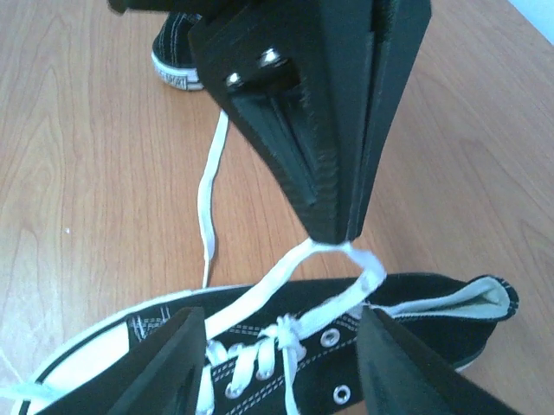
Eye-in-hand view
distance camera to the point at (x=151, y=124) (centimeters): 29.4
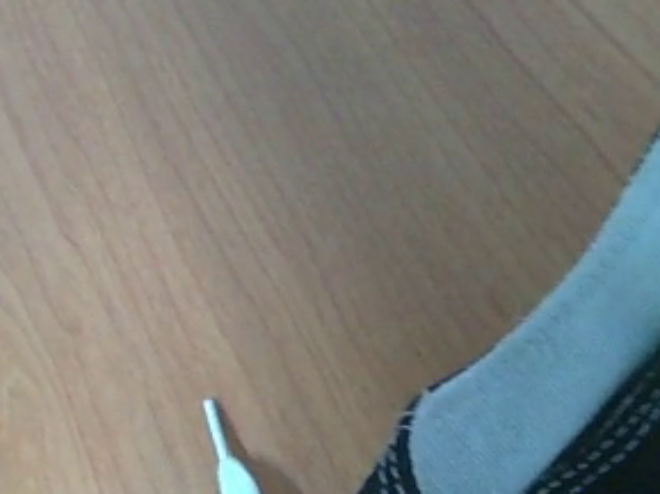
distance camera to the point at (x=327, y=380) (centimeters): 21.3
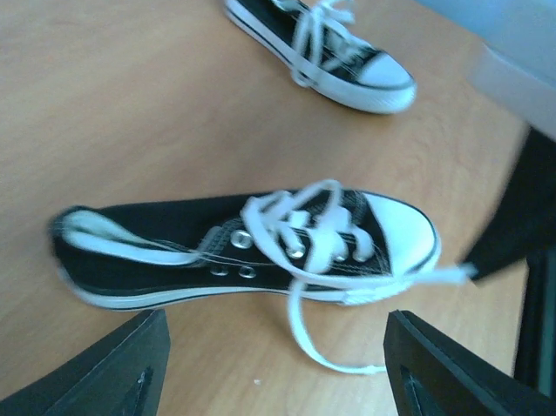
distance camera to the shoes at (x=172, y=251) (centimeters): 18.9
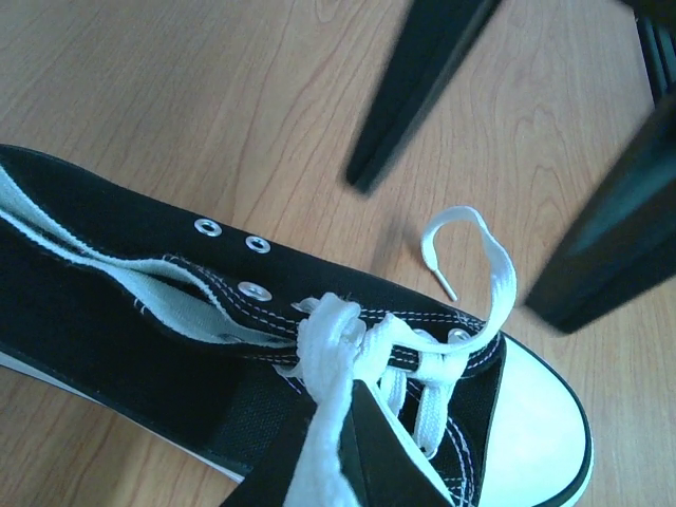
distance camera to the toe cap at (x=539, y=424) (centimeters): 15.1
